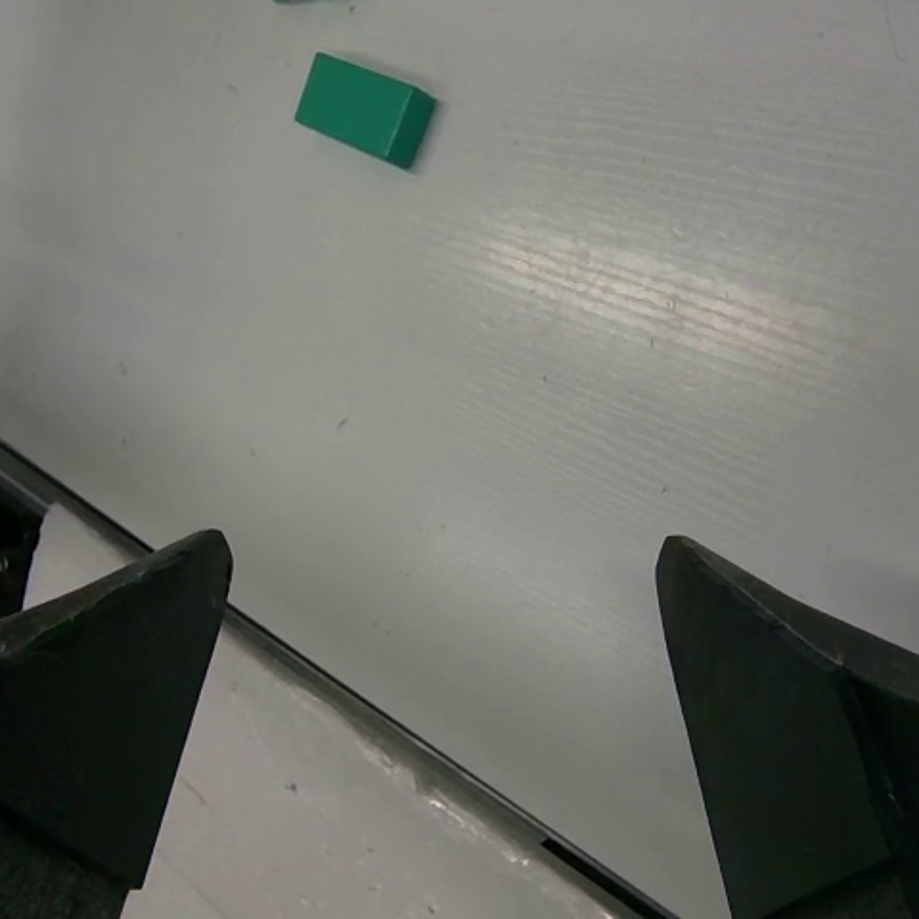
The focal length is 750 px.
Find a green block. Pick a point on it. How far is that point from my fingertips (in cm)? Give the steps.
Where the fingertips would meet: at (439, 550), depth: about 14.9 cm
Green block: at (351, 104), depth: about 30.5 cm
Forward = object depth - fingertip depth = 30.5 - 14.9 = 15.6 cm
Right of the fingertips: about -4.2 cm
Down from the fingertips: about -16.2 cm
Straight-line distance = sqrt(forward^2 + right^2 + down^2) = sqrt(15.6^2 + (-4.2)^2 + (-16.2)^2) = 22.9 cm
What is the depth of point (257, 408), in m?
0.359
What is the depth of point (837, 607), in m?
0.226
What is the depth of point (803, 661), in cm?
8.4
